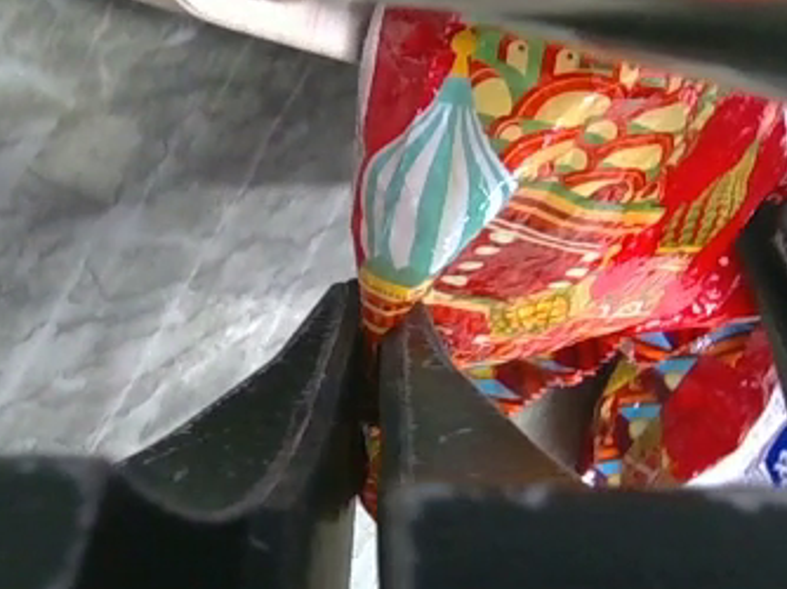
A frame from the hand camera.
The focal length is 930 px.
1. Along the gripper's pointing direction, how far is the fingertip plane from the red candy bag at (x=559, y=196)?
1.1 cm from the fingertips.
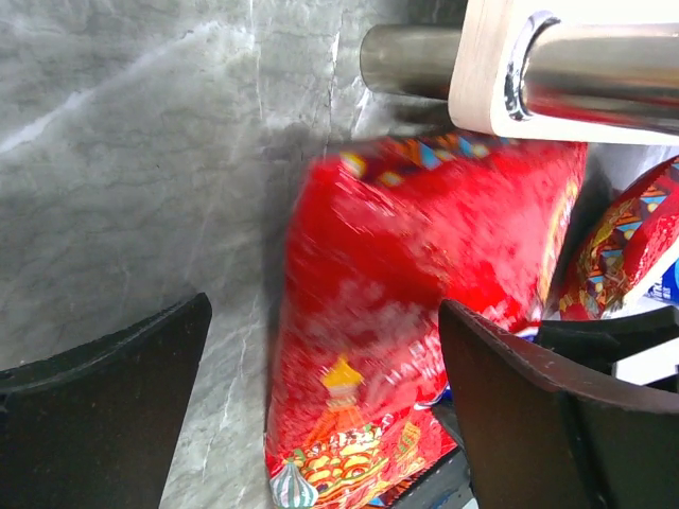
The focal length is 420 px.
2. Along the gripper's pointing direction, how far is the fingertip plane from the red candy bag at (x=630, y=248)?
13.1 cm from the fingertips.
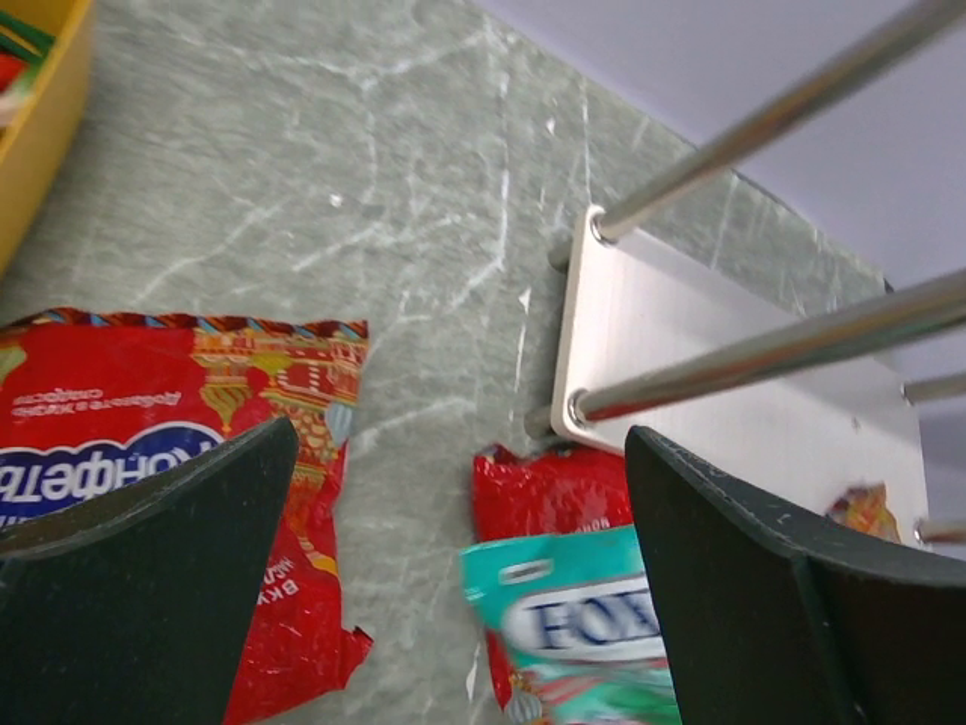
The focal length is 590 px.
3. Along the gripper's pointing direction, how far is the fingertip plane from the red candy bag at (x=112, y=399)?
8.9 cm from the fingertips.
